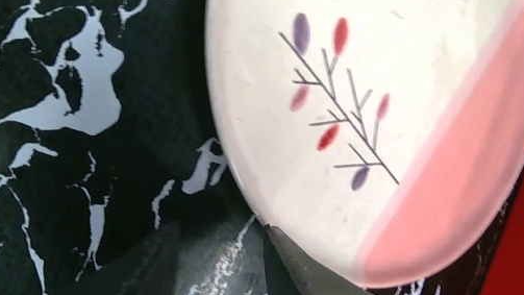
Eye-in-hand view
distance, fingertips to the speckled plate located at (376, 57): 104 mm
